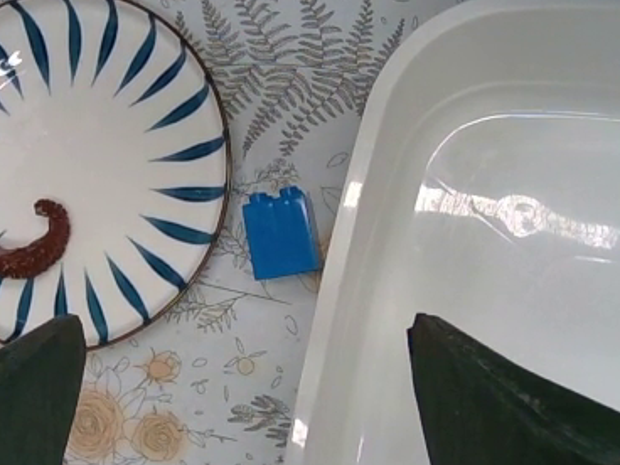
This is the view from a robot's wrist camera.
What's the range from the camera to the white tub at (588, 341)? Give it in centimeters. 33.3 cm
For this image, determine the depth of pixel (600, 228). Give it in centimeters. 33.5 cm
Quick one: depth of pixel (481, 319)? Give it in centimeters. 33.9 cm
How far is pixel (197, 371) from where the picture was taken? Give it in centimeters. 35.8 cm
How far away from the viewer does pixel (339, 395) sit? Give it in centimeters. 32.5 cm
